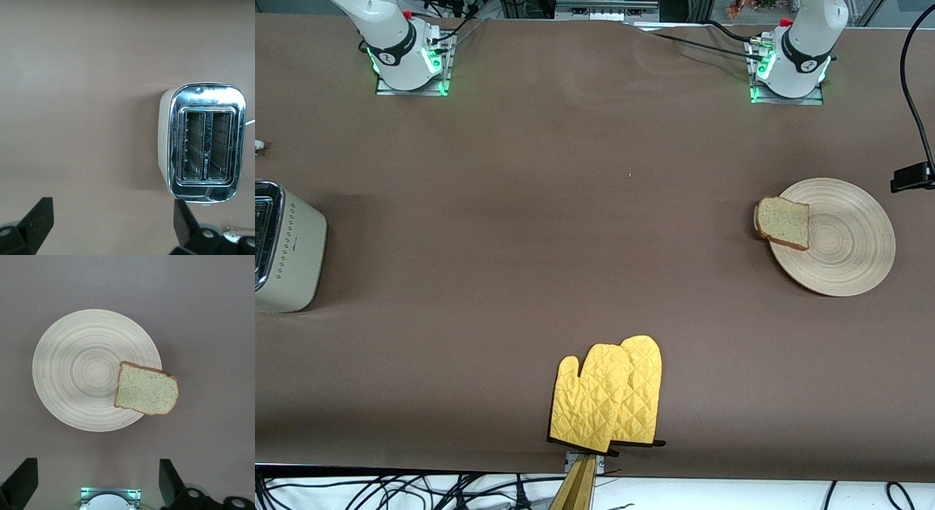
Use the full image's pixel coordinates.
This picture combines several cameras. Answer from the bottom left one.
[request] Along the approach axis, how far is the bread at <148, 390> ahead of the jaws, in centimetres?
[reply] 31.8
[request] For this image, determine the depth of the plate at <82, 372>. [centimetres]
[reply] 50.5
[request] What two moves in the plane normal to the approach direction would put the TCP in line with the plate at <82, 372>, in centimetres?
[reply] 6.5 to the left, 6.2 up
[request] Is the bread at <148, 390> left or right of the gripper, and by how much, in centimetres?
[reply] 9.3 to the right
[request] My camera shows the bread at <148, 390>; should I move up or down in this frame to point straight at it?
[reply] up
